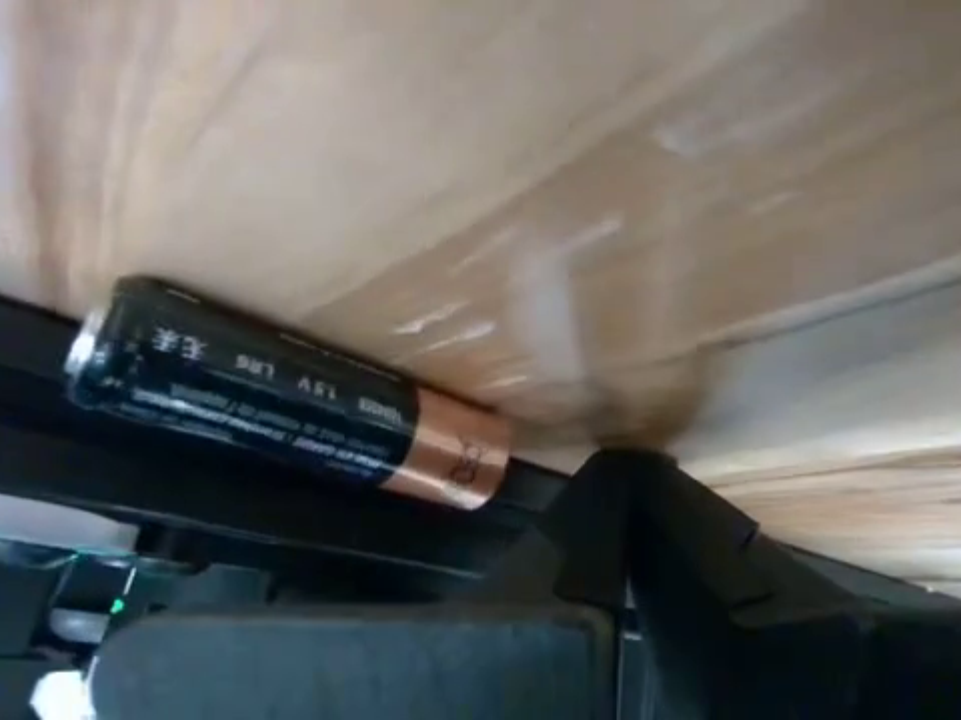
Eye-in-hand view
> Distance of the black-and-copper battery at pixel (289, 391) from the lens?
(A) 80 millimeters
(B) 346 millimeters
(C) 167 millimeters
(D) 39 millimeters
(A) 80 millimeters
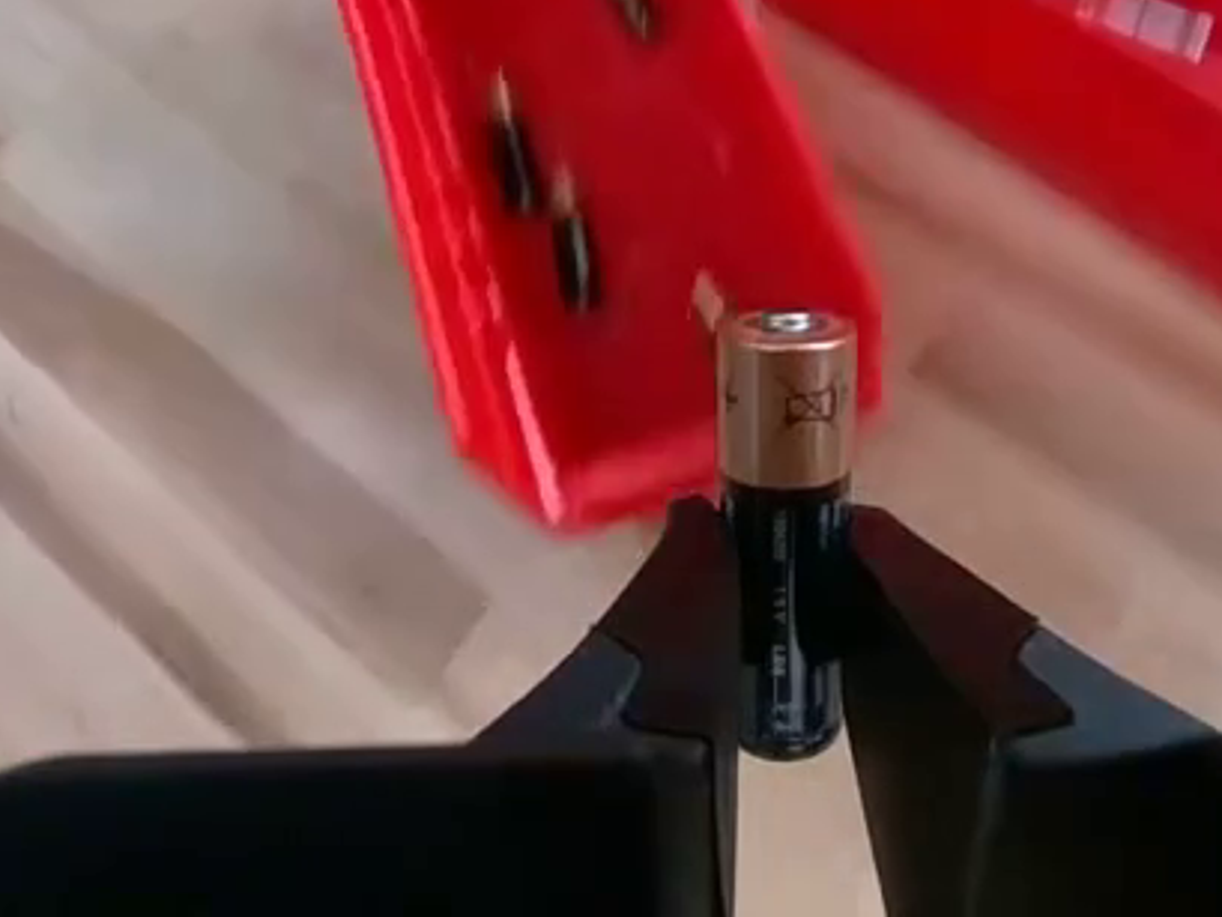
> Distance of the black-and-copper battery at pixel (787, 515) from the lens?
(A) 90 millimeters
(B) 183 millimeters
(A) 90 millimeters
